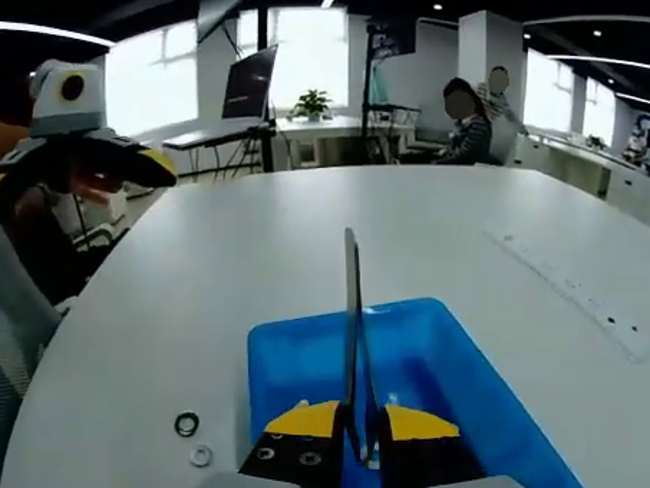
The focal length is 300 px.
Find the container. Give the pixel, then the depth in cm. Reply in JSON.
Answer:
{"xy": [479, 408], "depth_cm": 12.9}

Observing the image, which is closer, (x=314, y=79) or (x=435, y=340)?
(x=435, y=340)

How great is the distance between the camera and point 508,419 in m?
0.11

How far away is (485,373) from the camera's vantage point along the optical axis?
130mm

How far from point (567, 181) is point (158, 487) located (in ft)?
11.12

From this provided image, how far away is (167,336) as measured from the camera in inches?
9.27

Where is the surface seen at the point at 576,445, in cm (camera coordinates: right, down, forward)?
(15.5, 12.6, 10.8)

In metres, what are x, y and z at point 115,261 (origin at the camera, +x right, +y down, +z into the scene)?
(-0.312, 0.019, 0.370)

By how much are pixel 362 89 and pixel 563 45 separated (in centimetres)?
360.2

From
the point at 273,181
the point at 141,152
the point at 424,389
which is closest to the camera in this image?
the point at 424,389

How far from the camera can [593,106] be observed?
3.80 metres

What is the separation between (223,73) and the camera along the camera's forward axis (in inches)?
146.97

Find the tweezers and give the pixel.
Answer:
(352,305)

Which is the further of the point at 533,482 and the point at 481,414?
the point at 481,414

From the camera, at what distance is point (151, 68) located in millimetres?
3465

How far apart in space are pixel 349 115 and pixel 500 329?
440.7 cm

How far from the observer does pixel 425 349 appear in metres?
0.19

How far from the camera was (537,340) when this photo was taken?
200 mm

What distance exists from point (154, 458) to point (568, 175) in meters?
3.37
